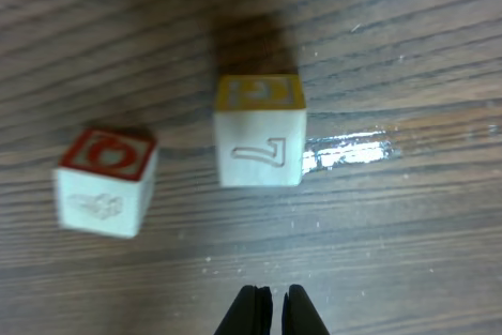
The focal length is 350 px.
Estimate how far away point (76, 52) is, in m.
0.126
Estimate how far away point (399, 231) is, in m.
0.182
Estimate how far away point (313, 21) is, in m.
0.120
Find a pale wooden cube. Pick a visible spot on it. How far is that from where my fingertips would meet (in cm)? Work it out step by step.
Where the fingertips would meet: pixel (261, 305), depth ≈ 9.5 cm
Pale wooden cube: pixel (107, 165), depth ≈ 12.8 cm
Ahead = object depth − fingertip depth = 12.8 − 9.5 = 3.3 cm
Right of the fingertips ≈ -5.7 cm
Down from the fingertips ≈ -4.0 cm
Straight-line distance = √(ahead² + right² + down²) = √(3.3² + (-5.7)² + (-4.0)²) = 7.7 cm
